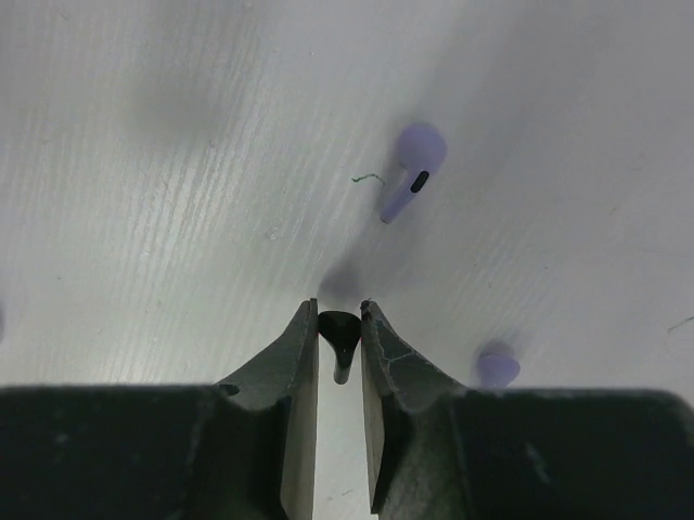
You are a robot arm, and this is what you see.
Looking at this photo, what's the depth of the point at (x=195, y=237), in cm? 14.9 cm
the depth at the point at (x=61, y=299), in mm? 159 mm
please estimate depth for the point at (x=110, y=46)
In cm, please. 12.6 cm
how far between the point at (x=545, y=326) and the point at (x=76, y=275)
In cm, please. 17.8 cm
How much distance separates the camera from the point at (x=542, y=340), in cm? 16.4 cm
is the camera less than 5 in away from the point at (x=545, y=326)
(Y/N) N
